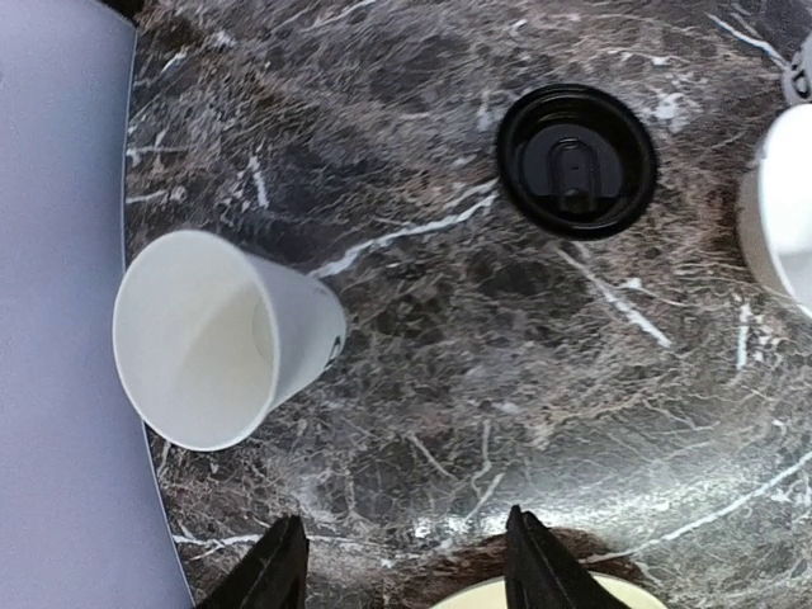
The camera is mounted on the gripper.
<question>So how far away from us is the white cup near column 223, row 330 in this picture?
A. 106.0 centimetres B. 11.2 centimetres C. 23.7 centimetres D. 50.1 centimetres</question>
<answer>C</answer>
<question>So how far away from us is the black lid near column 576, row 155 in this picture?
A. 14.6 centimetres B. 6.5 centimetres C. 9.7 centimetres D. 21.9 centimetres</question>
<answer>D</answer>
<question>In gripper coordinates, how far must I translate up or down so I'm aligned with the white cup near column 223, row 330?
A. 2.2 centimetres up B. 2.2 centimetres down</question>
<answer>B</answer>
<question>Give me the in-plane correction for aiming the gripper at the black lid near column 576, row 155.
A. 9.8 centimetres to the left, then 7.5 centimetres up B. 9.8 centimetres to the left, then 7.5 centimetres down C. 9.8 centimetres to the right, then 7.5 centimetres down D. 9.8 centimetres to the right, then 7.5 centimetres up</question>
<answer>D</answer>
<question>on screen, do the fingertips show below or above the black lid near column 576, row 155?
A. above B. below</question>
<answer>B</answer>
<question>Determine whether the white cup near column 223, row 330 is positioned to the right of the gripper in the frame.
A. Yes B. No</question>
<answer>B</answer>
